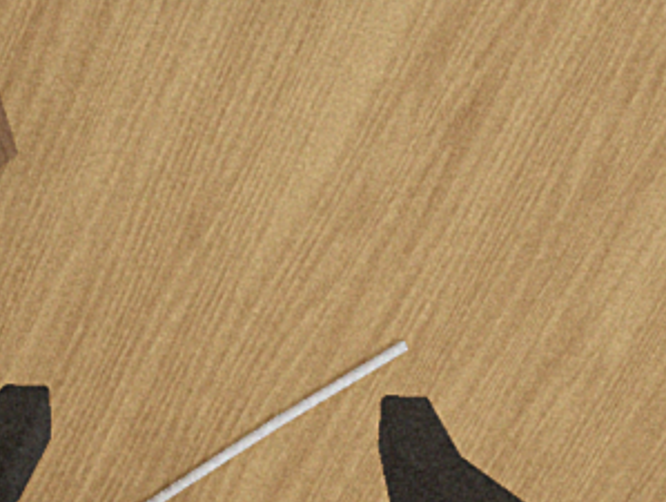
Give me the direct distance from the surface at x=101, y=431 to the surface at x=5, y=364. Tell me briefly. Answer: Around 5.7 centimeters.
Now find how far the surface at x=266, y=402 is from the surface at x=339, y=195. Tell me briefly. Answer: Somewhere around 10.9 centimeters.
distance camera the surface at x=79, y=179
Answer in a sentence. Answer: The camera is 39.1 centimeters from the surface at x=79, y=179.
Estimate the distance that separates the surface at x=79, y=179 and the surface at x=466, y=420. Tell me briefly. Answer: Around 21.8 centimeters, point to point.
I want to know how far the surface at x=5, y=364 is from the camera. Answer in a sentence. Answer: It's roughly 41.7 centimeters from the lens.
